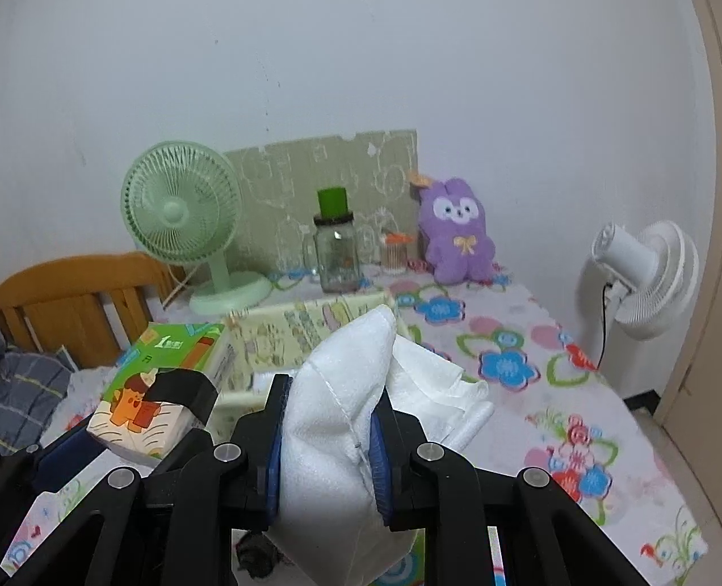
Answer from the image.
Please tell me the depth of pixel (450,156) as seen from the camera.
(A) 0.68 m
(B) 1.48 m
(C) 7.14 m
(D) 3.25 m
=> (A)
What distance is pixel (387,94) from the camera at?
(A) 0.24 m
(B) 0.39 m
(C) 0.62 m
(D) 1.00 m
=> (C)
Say whether pixel (383,358) is located less than 0.2 m from the camera that shot this.
(A) No
(B) Yes
=> (B)
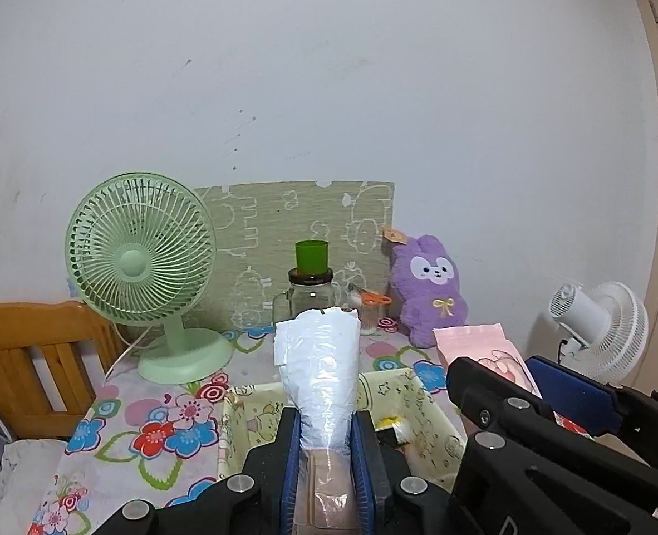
Please tell me the depth of pixel (374,236) as seen from the camera.
(A) 0.67 m
(B) 1.38 m
=> (A)
What distance is pixel (159,498) from the camera at?
(A) 0.15 m
(B) 0.78 m
(C) 0.45 m
(D) 0.26 m
=> (D)
Say whether pixel (456,54) is located less than 1 m from the camera that shot this.
(A) No
(B) Yes
=> (B)
